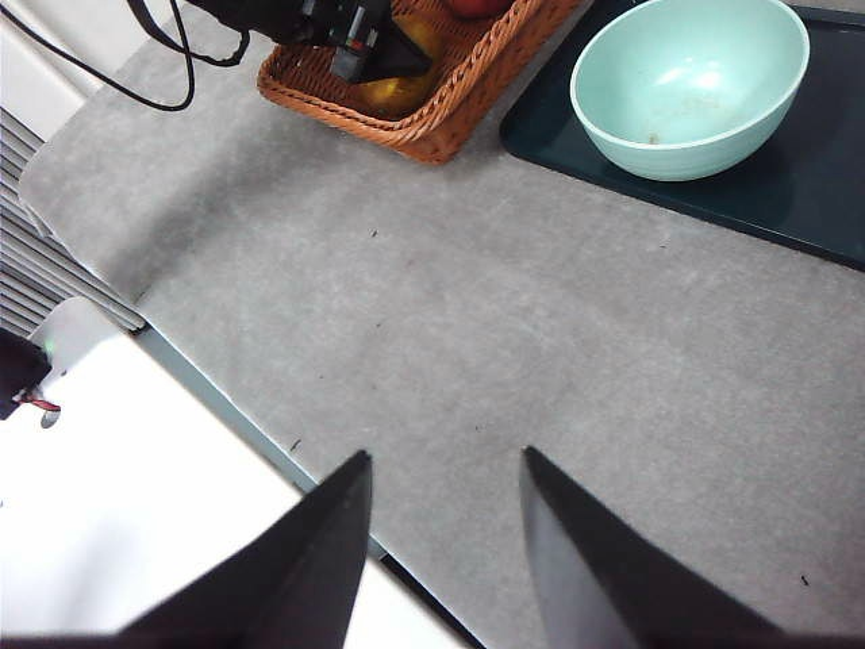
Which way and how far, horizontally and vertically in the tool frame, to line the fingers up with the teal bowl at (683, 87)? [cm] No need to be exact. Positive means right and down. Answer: [+15, -7]
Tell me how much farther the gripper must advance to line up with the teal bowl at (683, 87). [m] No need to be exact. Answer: 0.31
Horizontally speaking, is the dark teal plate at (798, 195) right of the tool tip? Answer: Yes
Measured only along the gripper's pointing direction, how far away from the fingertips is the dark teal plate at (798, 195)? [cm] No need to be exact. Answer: 23
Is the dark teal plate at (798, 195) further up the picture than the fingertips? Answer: Yes
